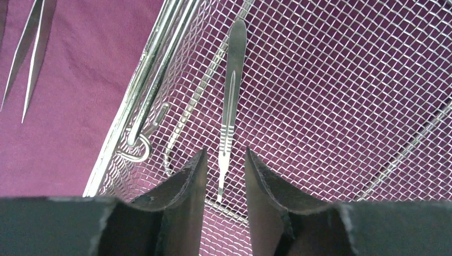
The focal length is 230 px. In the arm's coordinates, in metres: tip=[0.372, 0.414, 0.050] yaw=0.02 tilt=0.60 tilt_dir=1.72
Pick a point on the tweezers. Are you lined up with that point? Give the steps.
Tweezers: at (38, 24)
Spot straight below the gripper: (228, 139)
Error right in the image ≈ -0.134 m
Error up in the image ≈ 0.083 m
Image right, in the arm's axes = (cos(yaw), sin(yaw)) = (cos(0.02), sin(0.02)) = (1.000, 0.020)
Image up, in the arm's axes = (-sin(yaw), cos(yaw)) = (-0.020, 1.000)
Move = error right × image right + error up × image up = -0.134 × (1.000, 0.020) + 0.083 × (-0.020, 1.000) = (-0.136, 0.080) m
Goal = tip + move = (0.372, 0.414) + (-0.136, 0.080) = (0.236, 0.494) m
Length of the move = √((-0.136)² + 0.080²) = 0.158 m
Lined up (within 0.02 m)? 0.158 ≥ 0.02, so no
